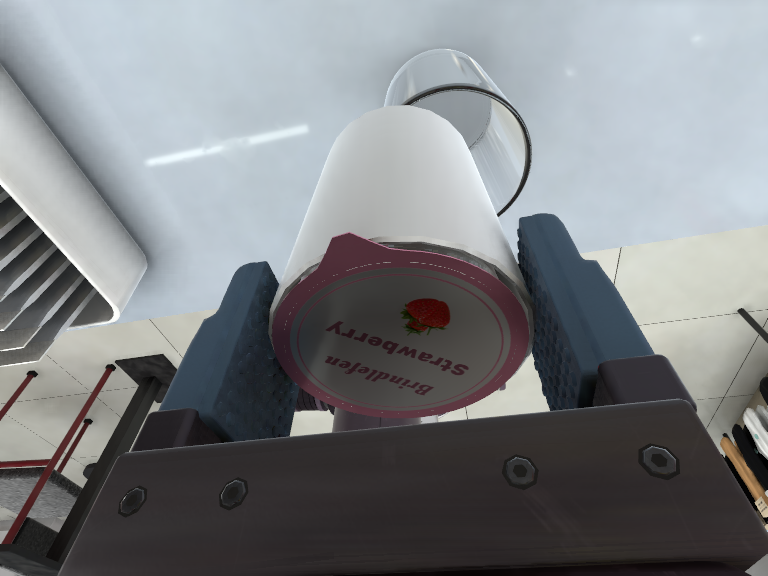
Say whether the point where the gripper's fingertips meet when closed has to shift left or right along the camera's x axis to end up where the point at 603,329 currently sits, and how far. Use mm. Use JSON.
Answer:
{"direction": "right", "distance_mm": 37}

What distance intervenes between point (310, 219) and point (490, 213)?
52 millimetres

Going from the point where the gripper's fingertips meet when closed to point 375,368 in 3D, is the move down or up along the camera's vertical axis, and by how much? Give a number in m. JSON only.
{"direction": "down", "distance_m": 0.023}

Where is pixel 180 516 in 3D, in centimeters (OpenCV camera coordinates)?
(-3.1, 3.5, 6.4)

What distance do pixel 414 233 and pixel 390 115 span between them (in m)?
0.082

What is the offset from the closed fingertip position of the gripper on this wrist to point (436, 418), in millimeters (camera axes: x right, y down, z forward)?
(111, 289, 791)

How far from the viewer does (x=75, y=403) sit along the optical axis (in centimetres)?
201.2

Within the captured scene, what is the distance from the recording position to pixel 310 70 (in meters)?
0.265

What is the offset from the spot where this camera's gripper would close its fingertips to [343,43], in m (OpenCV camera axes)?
(-0.030, -0.149, 0.124)

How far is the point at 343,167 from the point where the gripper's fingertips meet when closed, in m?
0.042

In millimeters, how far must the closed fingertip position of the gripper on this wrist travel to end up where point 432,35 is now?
195

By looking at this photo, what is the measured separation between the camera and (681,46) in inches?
9.91

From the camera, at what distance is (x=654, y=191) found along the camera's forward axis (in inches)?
12.46

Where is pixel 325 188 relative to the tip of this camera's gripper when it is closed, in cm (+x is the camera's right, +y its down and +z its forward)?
(-2.3, -3.1, -0.1)

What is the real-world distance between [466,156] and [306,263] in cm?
8.2

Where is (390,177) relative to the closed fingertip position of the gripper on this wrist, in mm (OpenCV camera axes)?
(-3, -30, -16)

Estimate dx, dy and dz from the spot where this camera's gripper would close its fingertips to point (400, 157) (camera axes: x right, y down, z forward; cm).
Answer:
(0.0, -3.9, -0.6)

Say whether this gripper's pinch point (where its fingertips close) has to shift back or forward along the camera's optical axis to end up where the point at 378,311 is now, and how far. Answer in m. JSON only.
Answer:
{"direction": "back", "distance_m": 0.028}

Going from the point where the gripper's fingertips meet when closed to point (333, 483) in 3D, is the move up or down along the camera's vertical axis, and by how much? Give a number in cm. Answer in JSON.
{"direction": "down", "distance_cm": 3.0}

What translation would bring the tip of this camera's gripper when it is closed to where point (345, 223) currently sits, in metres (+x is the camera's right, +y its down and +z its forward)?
(-0.014, -0.015, -0.030)
